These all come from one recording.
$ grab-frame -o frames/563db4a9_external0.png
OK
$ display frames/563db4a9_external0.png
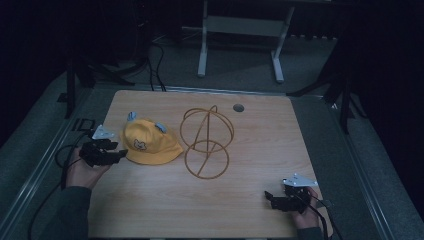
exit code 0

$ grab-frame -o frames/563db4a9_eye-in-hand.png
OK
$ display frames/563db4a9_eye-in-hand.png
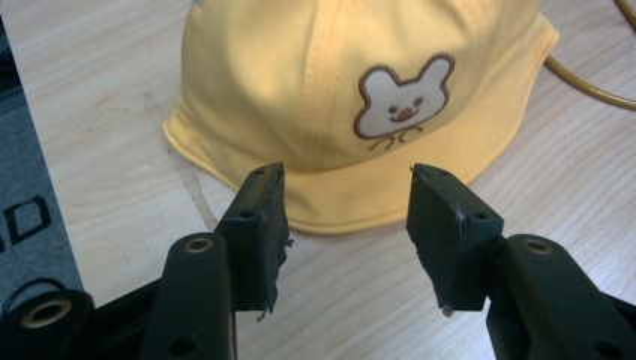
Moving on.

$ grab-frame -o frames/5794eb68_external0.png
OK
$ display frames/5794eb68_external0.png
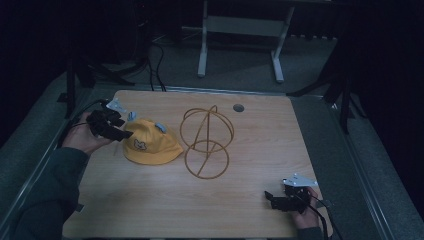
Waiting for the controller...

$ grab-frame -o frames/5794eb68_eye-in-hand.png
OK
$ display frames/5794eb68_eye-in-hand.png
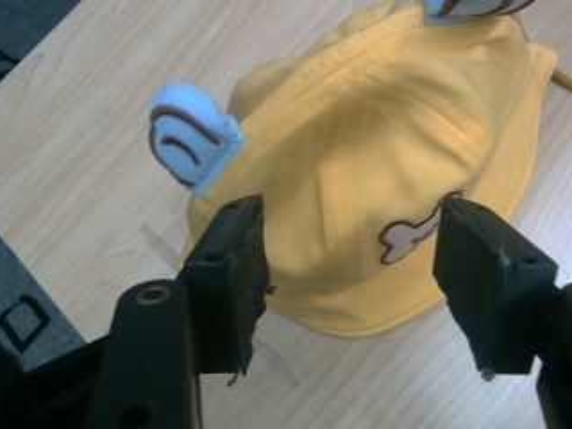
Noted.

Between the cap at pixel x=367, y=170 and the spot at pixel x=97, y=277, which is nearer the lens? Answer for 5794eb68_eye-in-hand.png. the cap at pixel x=367, y=170
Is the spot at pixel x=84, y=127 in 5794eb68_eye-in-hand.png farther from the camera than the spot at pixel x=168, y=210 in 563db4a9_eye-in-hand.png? yes
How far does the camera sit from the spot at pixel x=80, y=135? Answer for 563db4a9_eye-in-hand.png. around 232mm
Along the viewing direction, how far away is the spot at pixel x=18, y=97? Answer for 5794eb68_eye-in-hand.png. around 336mm
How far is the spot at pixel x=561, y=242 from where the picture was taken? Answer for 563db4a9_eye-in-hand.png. around 184mm
